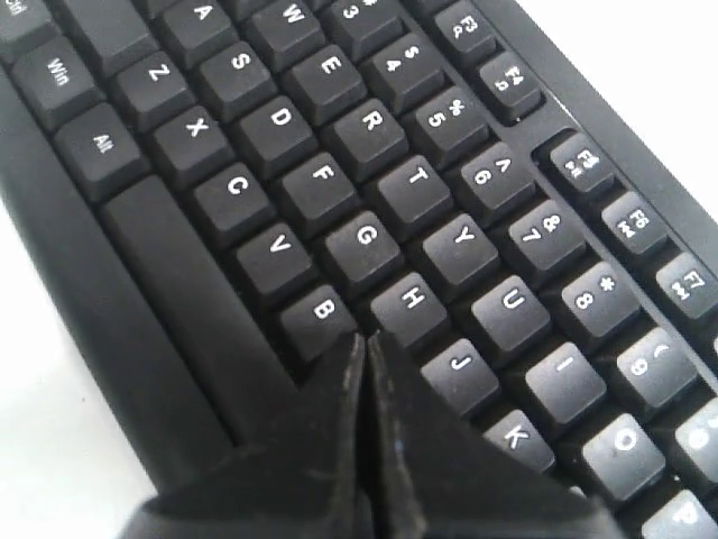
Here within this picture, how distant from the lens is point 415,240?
135 mm

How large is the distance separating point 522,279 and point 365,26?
7.8 centimetres

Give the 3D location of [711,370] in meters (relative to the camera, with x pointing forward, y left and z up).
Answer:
(0.128, -0.081, -0.028)

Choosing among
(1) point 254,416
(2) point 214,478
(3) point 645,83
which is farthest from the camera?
(3) point 645,83

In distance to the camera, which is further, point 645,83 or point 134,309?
point 645,83

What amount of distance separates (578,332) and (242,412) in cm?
7.9

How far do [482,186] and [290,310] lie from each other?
0.184 feet

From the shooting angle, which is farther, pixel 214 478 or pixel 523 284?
pixel 523 284

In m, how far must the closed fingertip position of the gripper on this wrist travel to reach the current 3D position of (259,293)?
0.035

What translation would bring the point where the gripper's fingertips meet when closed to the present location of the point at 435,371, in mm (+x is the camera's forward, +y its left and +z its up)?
(6, -16, 6)

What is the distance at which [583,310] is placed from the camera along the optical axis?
0.422 feet

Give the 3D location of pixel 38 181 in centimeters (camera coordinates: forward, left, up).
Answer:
(14.1, 8.1, 1.7)

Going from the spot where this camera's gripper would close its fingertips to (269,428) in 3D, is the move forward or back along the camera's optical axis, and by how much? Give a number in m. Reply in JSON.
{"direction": "back", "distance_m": 0.043}

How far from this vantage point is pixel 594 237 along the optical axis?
137mm

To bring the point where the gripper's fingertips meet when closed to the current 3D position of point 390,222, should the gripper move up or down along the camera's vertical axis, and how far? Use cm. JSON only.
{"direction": "up", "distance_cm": 4.0}

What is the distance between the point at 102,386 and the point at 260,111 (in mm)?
77

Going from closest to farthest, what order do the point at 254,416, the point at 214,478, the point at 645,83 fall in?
1. the point at 214,478
2. the point at 254,416
3. the point at 645,83

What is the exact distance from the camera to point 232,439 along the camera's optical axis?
0.125 meters

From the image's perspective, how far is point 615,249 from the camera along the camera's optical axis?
0.135 m

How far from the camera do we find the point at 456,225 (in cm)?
13.5

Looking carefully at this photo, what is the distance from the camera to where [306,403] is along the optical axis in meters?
0.084

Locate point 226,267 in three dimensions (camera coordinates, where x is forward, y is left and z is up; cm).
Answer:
(13.4, 3.2, -0.5)

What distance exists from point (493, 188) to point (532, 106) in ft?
0.090

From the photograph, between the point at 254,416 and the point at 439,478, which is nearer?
the point at 439,478

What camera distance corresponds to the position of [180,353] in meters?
0.131

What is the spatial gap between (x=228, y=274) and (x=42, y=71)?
7.4 cm

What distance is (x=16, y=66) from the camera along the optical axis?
14.6cm
